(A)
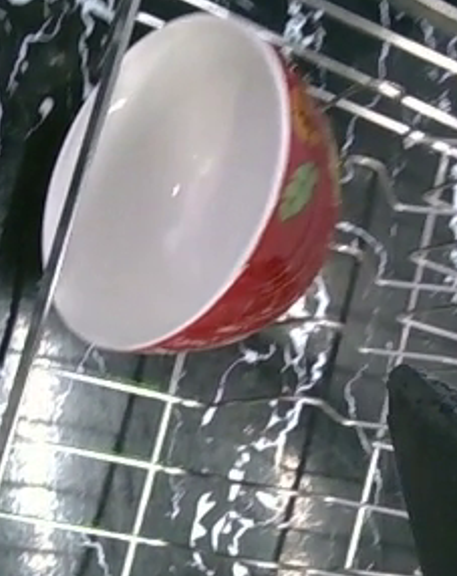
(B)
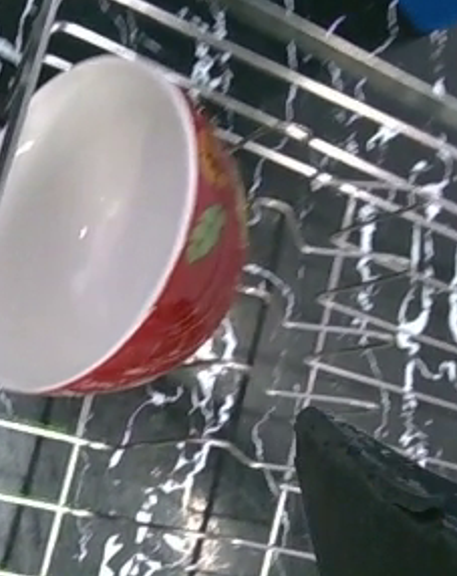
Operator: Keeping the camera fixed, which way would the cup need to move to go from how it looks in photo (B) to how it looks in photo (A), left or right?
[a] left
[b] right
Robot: b
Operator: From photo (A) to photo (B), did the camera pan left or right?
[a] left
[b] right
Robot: b
